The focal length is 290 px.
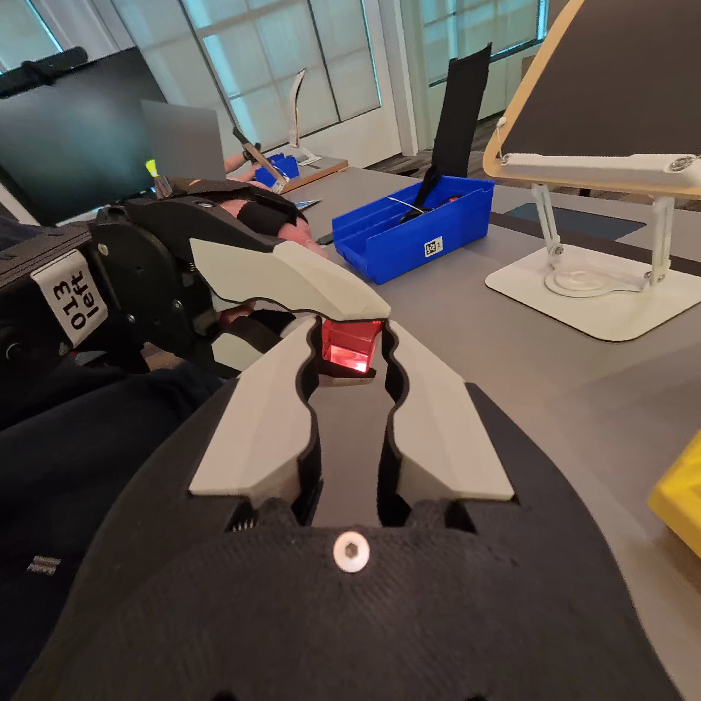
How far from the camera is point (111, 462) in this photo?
0.26 metres

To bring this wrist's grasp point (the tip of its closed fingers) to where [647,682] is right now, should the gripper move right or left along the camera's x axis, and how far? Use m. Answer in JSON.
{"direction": "right", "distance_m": 0.040}

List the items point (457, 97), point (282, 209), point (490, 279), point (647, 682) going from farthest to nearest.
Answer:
1. point (457, 97)
2. point (490, 279)
3. point (282, 209)
4. point (647, 682)

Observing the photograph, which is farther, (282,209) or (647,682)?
(282,209)

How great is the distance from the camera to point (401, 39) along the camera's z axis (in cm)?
393.6

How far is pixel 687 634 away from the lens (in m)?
0.18

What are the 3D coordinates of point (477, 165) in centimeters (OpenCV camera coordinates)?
(147.1, -213.8, 339.9)

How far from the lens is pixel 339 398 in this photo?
1.318 feet

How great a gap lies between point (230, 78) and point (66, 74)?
207.1cm

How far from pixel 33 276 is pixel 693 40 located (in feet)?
1.70

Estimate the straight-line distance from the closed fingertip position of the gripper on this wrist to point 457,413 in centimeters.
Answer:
8.3

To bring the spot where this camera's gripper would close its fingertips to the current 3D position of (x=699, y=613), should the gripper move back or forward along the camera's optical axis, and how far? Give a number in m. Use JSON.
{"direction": "forward", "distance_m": 0.028}

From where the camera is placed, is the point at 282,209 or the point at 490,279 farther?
the point at 490,279

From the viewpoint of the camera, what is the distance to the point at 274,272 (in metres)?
0.12

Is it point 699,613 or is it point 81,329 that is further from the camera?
point 699,613

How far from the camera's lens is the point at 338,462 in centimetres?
33.0

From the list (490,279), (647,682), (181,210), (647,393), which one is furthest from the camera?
(490,279)

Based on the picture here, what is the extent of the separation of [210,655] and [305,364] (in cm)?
7.2

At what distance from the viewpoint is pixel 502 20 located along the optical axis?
4.20 meters

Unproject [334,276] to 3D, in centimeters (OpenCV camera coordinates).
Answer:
(-0.7, -3.1, 12.3)

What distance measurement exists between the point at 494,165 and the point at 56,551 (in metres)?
0.62

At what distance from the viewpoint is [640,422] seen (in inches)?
10.65

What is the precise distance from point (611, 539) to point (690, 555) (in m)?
0.04

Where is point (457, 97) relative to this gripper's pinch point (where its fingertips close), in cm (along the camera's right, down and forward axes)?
(44.7, -104.1, 107.4)

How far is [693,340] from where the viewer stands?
1.030 ft

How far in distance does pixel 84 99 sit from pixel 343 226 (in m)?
3.68

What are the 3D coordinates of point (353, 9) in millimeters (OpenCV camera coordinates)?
(42, -4589, 3956)
